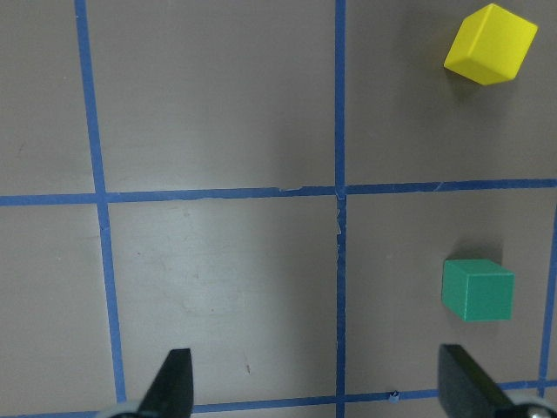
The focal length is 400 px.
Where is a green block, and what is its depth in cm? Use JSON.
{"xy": [478, 288], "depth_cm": 39.3}
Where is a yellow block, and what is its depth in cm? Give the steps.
Pixel: (490, 42)
Edge pixels: (458, 30), (523, 61)
Span in the image = √((523 - 458)² + (61 - 30)²) = 72 px
True span ≈ 6.9 cm
Distance from the camera = focal length · true span / span in the image = 400 · 6.9 / 72 = 38.3 cm
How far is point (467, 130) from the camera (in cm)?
41.5
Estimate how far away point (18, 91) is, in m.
0.379
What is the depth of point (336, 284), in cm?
43.6
